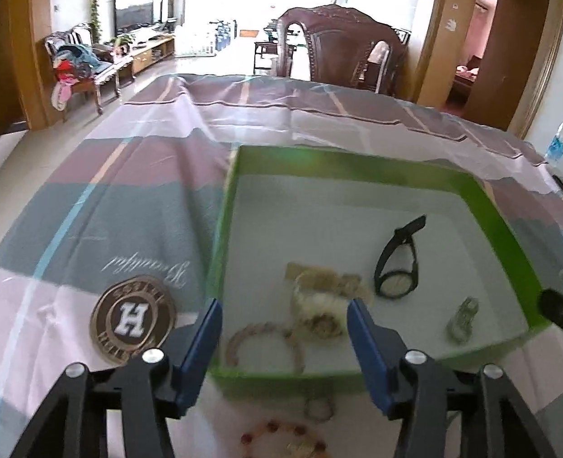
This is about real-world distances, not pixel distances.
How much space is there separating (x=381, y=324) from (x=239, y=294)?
124mm

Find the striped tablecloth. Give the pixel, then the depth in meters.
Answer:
(101, 217), 0.272 meters

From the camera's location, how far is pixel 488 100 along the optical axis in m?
2.272

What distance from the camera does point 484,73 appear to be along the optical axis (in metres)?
2.230

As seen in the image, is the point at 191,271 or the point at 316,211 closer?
the point at 191,271

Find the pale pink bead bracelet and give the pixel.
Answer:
[257,343]

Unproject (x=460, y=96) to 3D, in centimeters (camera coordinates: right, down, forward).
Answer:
(258.4, -193.8, 308.1)

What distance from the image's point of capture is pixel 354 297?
0.700 ft

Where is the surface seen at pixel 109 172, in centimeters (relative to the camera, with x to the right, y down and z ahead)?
(-24.1, -7.9, 32.9)

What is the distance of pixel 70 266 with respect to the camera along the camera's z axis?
0.222 meters

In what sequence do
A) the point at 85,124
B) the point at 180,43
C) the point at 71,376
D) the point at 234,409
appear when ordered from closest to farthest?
1. the point at 71,376
2. the point at 234,409
3. the point at 85,124
4. the point at 180,43

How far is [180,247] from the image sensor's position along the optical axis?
0.256 metres

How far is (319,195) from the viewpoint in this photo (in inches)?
11.91

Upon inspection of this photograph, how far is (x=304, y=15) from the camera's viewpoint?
759mm

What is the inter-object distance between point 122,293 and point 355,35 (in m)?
1.030

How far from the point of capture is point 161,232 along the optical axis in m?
0.266

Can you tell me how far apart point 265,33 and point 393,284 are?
4453 mm

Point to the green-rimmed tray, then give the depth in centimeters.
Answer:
(503, 226), 22.5 centimeters

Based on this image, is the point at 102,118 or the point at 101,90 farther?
the point at 101,90

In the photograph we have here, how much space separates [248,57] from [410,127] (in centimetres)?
427.4
